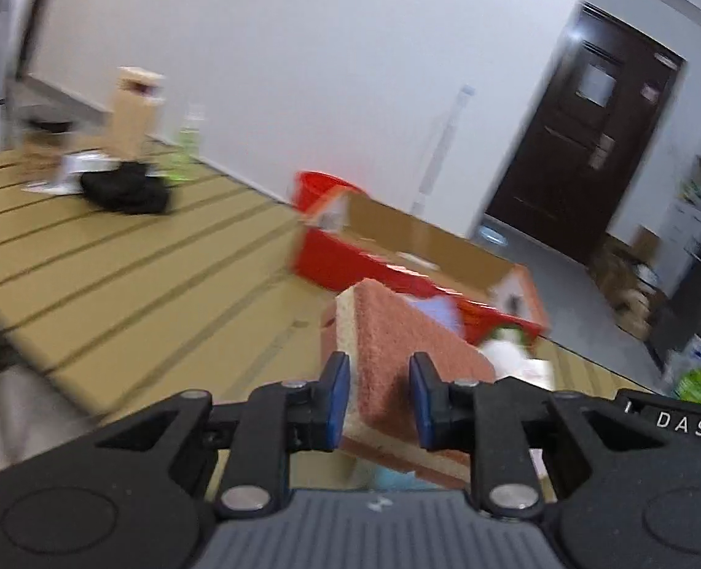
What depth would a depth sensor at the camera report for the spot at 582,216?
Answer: 3.56 m
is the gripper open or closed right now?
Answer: Partly open, around a block
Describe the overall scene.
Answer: The view is tilted and a bit blurry, looking over a tan surface with dark stripes in a room with white walls. There's an open red box with a tan inside, a black item lying toward the left, and a pinkish-red and cream block near the camera. A dark door is in the background on the right.
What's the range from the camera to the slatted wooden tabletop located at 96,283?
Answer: 0.40 m
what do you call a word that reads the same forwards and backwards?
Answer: A palindrome
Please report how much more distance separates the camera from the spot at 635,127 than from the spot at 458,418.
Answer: 3.05 m
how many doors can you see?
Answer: One
